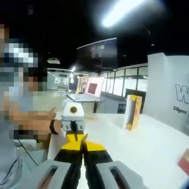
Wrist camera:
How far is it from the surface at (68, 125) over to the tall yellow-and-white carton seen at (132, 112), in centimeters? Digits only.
46.5
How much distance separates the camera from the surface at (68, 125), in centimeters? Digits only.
23.8
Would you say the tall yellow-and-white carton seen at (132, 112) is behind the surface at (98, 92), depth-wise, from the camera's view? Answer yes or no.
no
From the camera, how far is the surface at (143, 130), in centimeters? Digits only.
53.0
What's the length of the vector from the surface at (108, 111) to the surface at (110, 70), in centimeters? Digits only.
204.5
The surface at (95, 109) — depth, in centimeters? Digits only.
96.7
